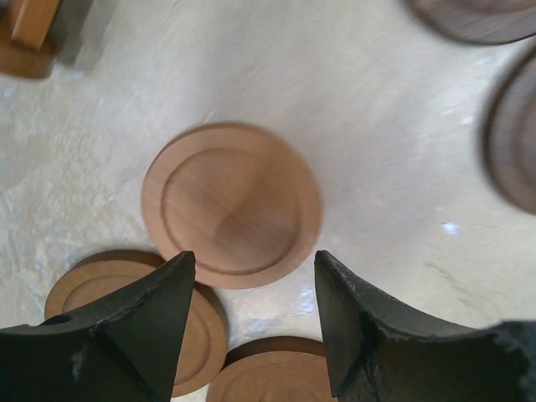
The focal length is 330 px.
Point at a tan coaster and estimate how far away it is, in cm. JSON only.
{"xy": [231, 196], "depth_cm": 15.8}
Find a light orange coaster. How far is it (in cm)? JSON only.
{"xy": [106, 271], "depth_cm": 17.5}
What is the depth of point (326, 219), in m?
0.167
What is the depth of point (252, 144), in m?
0.147
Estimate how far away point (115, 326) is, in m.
0.072
